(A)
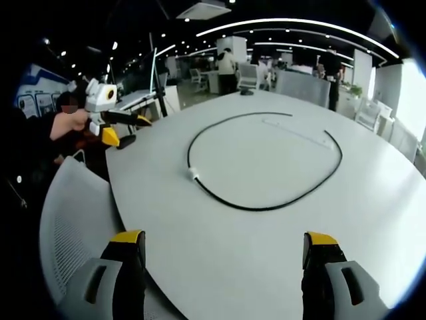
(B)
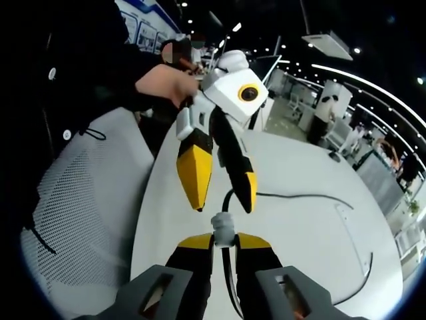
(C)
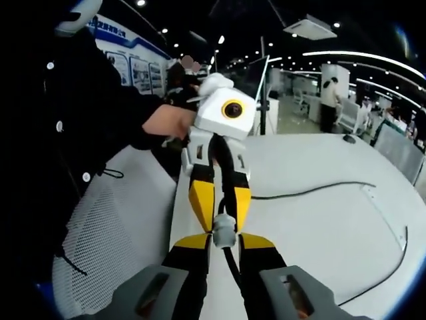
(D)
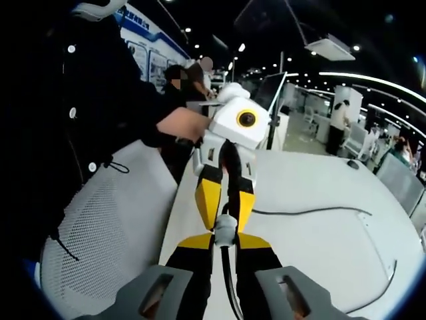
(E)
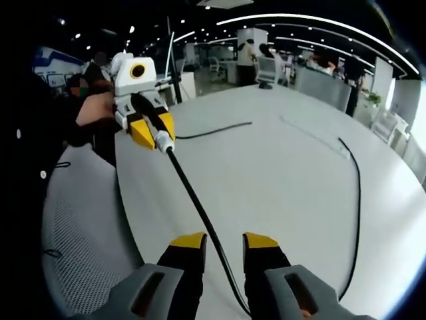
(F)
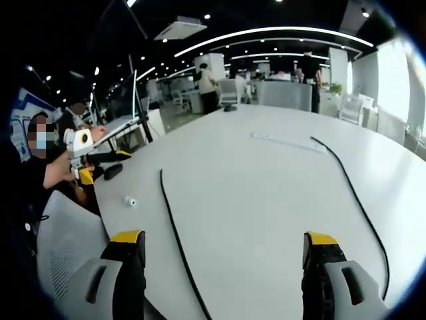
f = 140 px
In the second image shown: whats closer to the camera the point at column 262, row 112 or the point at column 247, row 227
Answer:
the point at column 247, row 227
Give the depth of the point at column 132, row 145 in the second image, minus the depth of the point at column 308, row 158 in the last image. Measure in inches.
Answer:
-3.5 in
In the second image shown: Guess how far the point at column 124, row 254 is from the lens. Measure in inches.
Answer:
roughly 6.8 in
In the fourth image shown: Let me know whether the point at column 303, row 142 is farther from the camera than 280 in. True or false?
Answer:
false
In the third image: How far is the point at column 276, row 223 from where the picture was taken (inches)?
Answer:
roughly 10.4 in
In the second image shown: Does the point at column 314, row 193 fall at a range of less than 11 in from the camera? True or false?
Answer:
false
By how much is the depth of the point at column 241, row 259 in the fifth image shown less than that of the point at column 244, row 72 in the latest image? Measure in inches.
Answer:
120.0 in
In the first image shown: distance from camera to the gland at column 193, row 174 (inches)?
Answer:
roughly 12.6 in
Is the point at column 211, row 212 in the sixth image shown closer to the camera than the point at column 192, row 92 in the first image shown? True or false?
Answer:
true
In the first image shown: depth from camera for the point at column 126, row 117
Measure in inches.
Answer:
roughly 11.3 in
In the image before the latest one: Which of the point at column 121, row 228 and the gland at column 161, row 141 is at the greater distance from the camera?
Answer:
the point at column 121, row 228
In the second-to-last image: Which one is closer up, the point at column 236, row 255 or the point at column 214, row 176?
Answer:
the point at column 236, row 255
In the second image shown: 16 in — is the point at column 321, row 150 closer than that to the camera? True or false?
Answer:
false
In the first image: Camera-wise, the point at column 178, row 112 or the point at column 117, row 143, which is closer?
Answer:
the point at column 117, row 143
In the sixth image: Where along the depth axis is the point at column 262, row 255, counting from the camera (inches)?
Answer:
roughly 7.3 in
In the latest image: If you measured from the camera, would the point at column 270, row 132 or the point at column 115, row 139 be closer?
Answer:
the point at column 270, row 132
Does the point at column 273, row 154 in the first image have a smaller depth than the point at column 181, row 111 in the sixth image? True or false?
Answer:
true
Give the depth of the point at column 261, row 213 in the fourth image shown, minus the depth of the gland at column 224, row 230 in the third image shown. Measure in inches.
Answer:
8.6 in
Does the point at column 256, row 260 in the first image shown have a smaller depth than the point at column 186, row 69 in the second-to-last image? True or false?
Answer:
true
